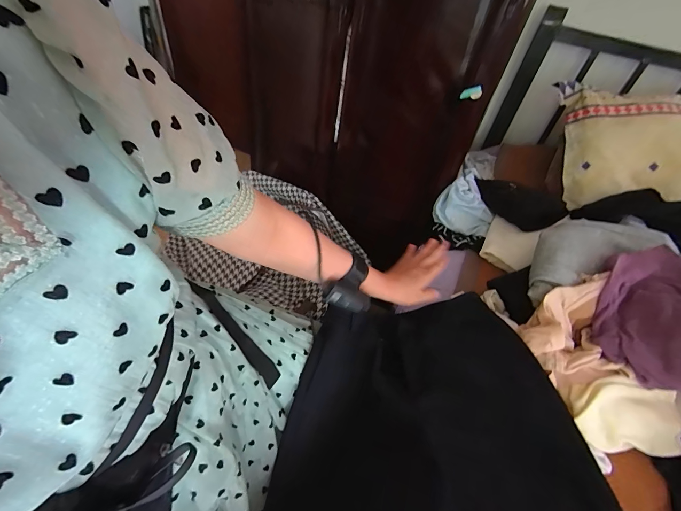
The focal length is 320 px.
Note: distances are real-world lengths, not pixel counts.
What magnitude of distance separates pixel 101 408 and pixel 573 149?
1.114m

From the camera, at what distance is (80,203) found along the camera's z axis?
169mm

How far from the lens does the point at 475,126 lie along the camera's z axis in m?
1.453

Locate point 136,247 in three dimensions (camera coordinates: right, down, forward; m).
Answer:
(-0.129, -0.005, 0.201)

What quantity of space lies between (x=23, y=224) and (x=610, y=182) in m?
1.081

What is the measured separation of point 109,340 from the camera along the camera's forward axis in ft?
0.681

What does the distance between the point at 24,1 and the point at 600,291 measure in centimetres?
74.8

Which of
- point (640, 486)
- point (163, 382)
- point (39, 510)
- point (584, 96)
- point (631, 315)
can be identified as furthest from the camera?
point (584, 96)

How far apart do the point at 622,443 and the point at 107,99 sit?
70.9cm

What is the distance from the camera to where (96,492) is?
10.84 inches

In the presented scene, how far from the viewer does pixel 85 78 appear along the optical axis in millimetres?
152

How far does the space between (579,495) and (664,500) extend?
0.155 metres

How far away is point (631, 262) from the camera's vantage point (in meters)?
0.579

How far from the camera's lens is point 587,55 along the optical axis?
44.00 inches

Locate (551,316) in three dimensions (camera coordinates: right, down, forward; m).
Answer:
(0.358, 0.104, 0.538)

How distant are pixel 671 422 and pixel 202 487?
2.234 ft

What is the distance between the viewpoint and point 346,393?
536mm

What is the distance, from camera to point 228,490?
1.246 feet

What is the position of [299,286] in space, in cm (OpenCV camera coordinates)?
(-11.8, 9.0, 90.8)

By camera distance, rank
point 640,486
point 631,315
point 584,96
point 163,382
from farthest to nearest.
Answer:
point 584,96 > point 631,315 > point 640,486 > point 163,382

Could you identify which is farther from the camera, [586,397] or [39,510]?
[586,397]

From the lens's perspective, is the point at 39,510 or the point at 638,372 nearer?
the point at 39,510

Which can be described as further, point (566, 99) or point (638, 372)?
point (566, 99)
